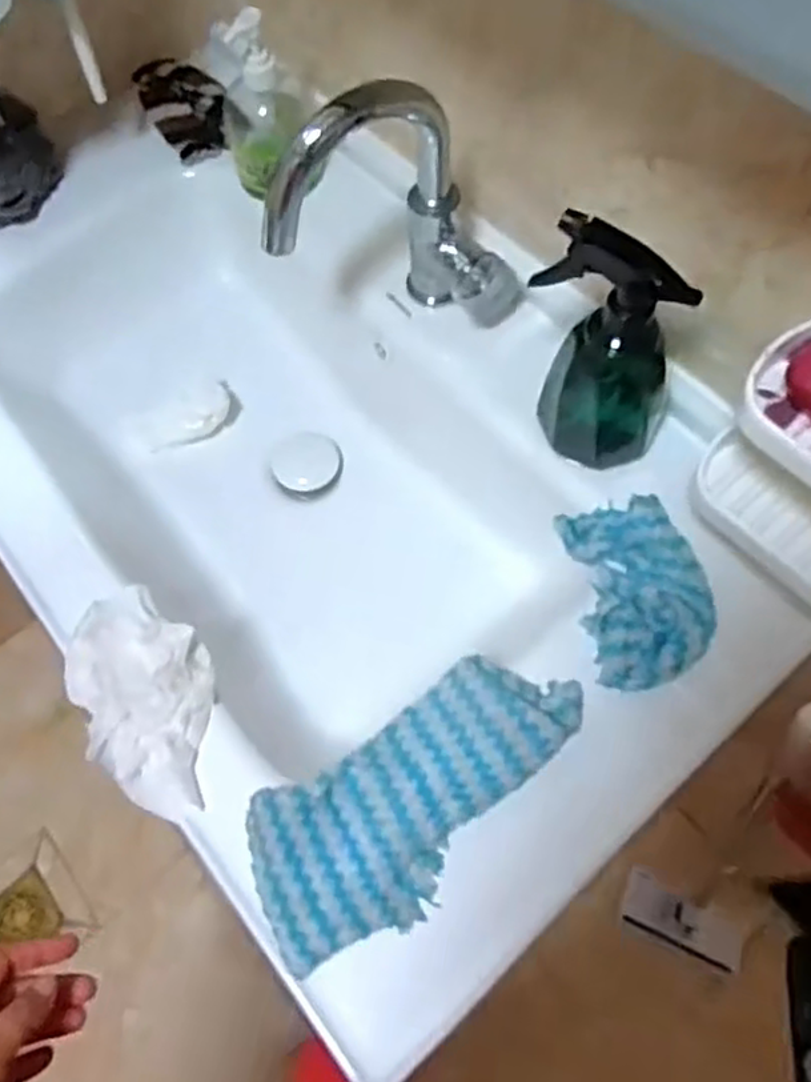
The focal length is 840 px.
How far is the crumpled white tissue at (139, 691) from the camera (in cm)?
56.4
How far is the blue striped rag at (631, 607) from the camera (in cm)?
57.4
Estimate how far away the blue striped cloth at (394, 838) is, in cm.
52.1
